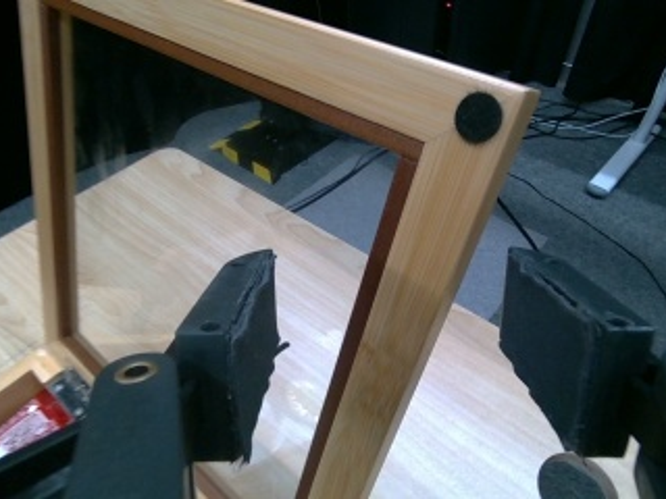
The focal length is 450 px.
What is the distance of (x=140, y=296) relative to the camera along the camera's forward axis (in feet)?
0.753

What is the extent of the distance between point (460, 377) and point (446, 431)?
45mm

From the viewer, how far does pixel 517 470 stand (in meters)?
0.299

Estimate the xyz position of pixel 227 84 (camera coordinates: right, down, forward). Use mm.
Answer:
(-34, -54, 148)

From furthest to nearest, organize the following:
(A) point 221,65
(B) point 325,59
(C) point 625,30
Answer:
(C) point 625,30
(A) point 221,65
(B) point 325,59

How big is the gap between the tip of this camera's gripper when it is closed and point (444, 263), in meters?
0.015

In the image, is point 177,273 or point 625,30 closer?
point 177,273

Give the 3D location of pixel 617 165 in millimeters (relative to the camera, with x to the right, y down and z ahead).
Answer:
(963, -286, 1485)

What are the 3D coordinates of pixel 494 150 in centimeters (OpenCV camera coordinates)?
(3.6, -2.2, 9.9)

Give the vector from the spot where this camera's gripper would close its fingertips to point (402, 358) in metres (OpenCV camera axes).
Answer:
(0.006, 0.024, 0.015)

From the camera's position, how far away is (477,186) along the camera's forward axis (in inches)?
4.08

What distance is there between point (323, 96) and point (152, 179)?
10.4 centimetres

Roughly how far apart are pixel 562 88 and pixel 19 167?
6.640 feet

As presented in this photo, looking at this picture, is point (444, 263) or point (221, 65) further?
point (221, 65)

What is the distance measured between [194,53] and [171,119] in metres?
0.036

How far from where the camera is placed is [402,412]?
0.138m

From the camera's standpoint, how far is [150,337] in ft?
0.770

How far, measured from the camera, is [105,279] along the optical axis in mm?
246

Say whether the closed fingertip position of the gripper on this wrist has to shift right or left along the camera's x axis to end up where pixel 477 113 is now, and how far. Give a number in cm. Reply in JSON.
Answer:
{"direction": "right", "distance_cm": 1.9}

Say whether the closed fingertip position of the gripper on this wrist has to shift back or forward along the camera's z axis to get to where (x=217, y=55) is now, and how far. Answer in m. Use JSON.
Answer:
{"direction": "forward", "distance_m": 0.031}

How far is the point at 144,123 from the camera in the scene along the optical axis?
188 millimetres

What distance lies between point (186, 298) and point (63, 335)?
13.1 cm

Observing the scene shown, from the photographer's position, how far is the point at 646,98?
5.629ft

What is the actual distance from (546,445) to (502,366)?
0.209 feet

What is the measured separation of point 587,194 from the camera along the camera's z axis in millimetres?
1445

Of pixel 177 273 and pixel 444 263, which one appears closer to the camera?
pixel 444 263

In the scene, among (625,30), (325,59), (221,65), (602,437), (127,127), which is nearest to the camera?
(602,437)
